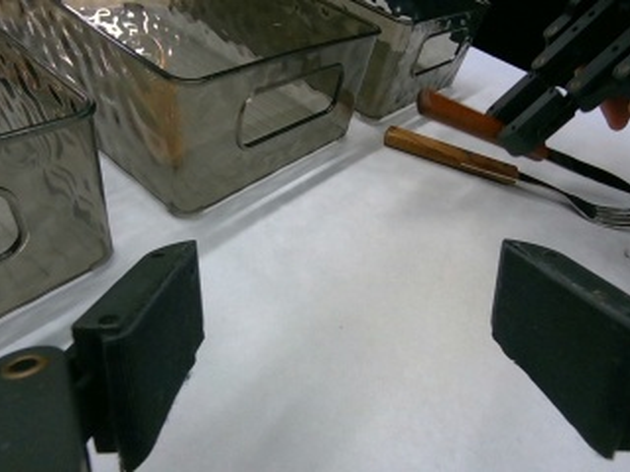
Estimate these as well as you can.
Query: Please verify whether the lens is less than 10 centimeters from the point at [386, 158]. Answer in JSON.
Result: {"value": false}
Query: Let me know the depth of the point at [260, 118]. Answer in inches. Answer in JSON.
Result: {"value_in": 11.6}
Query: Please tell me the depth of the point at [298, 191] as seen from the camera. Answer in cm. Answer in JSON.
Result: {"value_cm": 25.7}
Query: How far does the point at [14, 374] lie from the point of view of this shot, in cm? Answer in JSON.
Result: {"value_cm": 5.9}
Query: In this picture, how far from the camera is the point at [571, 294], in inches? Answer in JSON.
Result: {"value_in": 3.0}
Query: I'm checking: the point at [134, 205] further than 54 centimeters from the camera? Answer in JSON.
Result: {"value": false}
